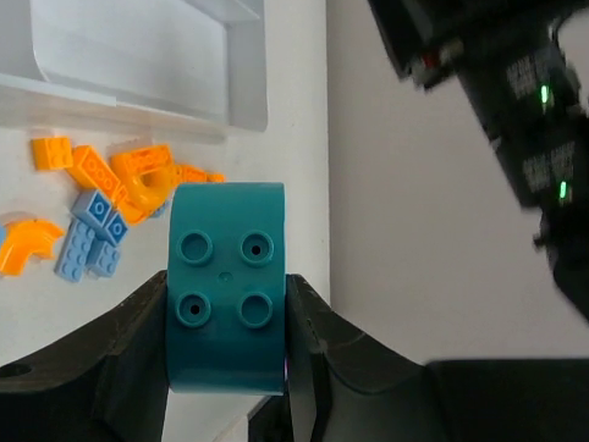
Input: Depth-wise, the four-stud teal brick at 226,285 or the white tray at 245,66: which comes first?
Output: four-stud teal brick
